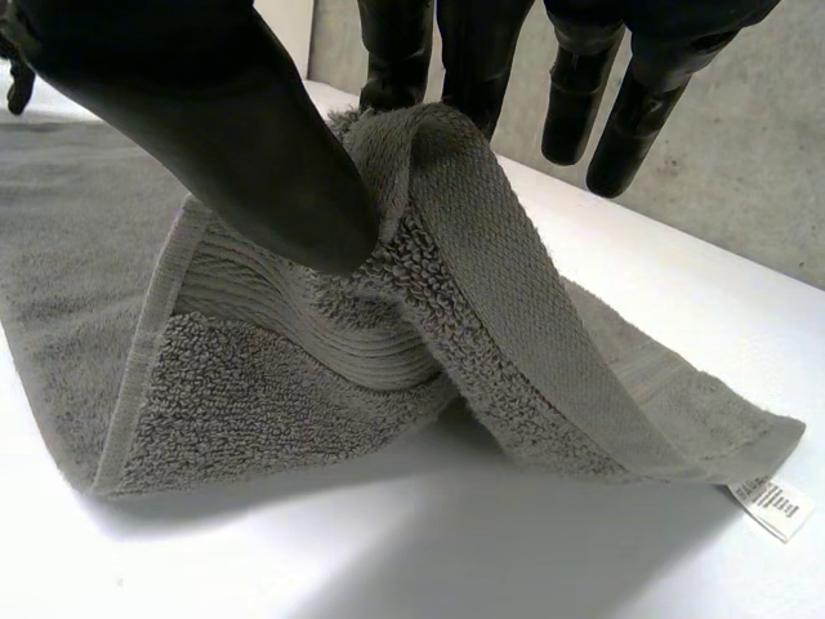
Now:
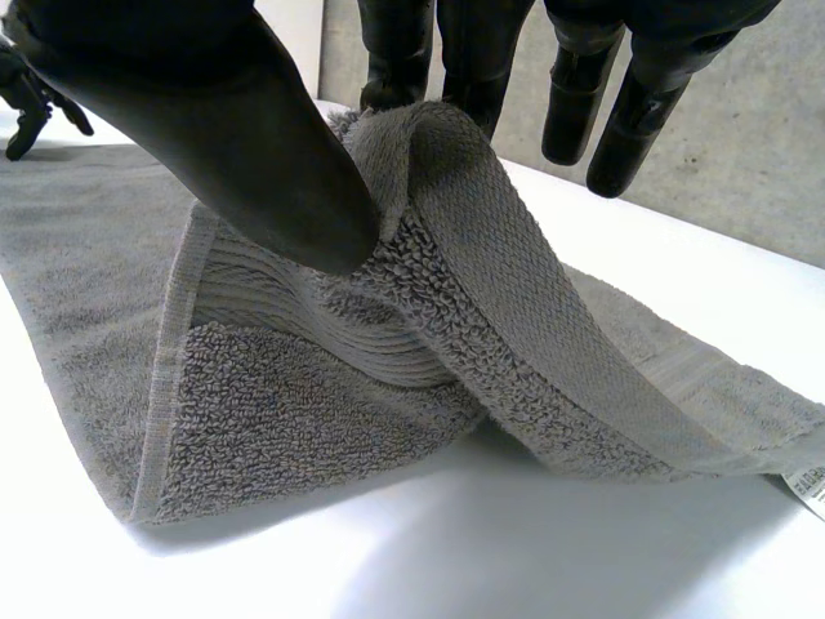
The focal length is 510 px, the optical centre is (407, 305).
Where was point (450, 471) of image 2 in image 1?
[413, 472]
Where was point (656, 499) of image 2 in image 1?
[609, 504]
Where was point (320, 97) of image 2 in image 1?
[310, 77]
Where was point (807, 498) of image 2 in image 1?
[748, 503]
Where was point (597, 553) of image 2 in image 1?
[549, 555]
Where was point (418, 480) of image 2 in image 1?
[381, 480]
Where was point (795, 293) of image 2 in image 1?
[761, 300]
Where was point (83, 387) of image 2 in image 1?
[54, 378]
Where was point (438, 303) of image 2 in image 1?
moved
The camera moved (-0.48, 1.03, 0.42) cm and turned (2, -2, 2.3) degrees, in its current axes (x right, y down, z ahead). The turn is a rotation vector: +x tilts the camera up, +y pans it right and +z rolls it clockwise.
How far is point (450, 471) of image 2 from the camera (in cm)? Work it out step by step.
Match in image 1: (413, 472)
Lens distortion: small
With the camera's turn undone = (413, 472) rotated by (-2, 2, -2.3) degrees = (438, 491)
Parallax in y = 491 - 471 = 20 px
Pixels from centre = 491 - 305 = 186 px
Depth = (focal length · move down - pixels from centre · move ahead) / parallax = (510 · 1.03 - 186 · 0.42) / 20 = (525.3 - 78.12) / 20 = 447.18 / 20 = 22.4 cm
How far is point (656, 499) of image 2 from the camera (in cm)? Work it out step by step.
Match in image 1: (609, 504)
Lens distortion: small
With the camera's turn undone = (609, 504) rotated by (-2, 2, -2.3) degrees = (641, 519)
Parallax in y = 519 - 499 = 20 px
Pixels from centre = 519 - 305 = 214 px
Depth = (focal length · move down - pixels from centre · move ahead) / parallax = (510 · 1.03 - 214 · 0.42) / 20 = (525.3 - 89.88) / 20 = 435.42 / 20 = 21.8 cm
